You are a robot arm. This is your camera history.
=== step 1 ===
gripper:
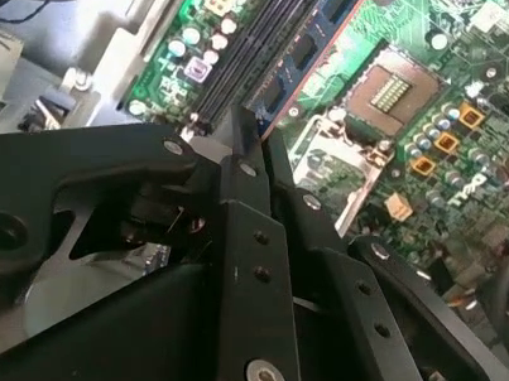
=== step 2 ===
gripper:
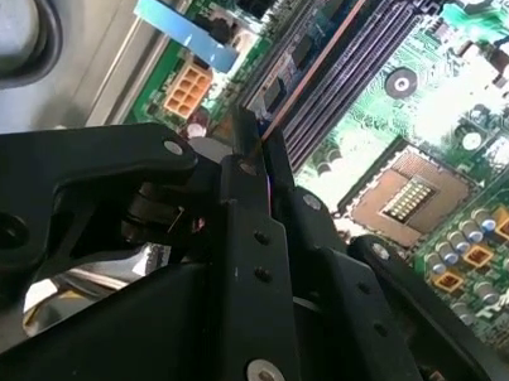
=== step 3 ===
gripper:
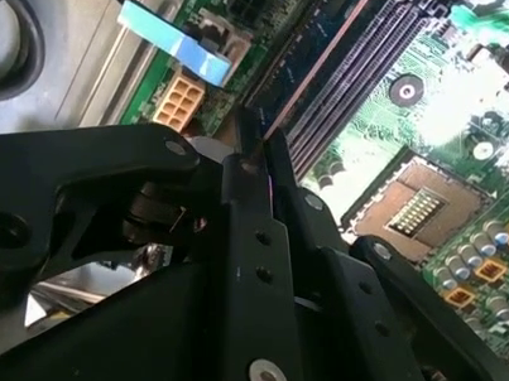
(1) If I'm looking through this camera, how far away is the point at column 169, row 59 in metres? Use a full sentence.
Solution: The z-distance from the camera to the point at column 169, row 59 is 0.16 meters.
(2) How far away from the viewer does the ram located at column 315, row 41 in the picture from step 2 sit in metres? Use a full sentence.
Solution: The camera sees the ram located at column 315, row 41 in the picture from step 2 at a depth of 0.17 meters.
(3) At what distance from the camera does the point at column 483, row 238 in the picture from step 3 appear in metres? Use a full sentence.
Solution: The depth of the point at column 483, row 238 in the picture from step 3 is 0.21 meters.
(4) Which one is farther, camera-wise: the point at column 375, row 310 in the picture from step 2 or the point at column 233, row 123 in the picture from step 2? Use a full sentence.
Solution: Between the point at column 375, row 310 in the picture from step 2 and the point at column 233, row 123 in the picture from step 2, the more distant from the lens is the point at column 233, row 123 in the picture from step 2.
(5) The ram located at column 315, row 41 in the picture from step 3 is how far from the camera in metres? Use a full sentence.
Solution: In camera coordinates, the ram located at column 315, row 41 in the picture from step 3 has a depth of 0.15 meters.
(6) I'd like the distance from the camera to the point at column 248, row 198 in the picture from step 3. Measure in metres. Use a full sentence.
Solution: Seen from the camera, the point at column 248, row 198 in the picture from step 3 lies at a depth of 0.11 meters.
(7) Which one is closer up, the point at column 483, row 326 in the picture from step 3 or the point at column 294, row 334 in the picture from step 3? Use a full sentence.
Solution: Looking at the point at column 483, row 326 in the picture from step 3 and the point at column 294, row 334 in the picture from step 3, what sits nearer the lens is the point at column 294, row 334 in the picture from step 3.
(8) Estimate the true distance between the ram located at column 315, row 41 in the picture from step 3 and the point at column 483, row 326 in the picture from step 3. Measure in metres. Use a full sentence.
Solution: A string stretched from the ram located at column 315, row 41 in the picture from step 3 to the point at column 483, row 326 in the picture from step 3 would measure 0.17 meters.
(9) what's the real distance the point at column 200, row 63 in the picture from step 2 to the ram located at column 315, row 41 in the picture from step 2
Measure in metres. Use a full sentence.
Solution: Measured point to point, the point at column 200, row 63 in the picture from step 2 and the ram located at column 315, row 41 in the picture from step 2 are 0.04 meters apart.
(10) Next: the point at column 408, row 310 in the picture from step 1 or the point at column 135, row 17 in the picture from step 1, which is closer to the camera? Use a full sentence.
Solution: Looking at the point at column 408, row 310 in the picture from step 1 and the point at column 135, row 17 in the picture from step 1, the camera sits closer to the point at column 408, row 310 in the picture from step 1.
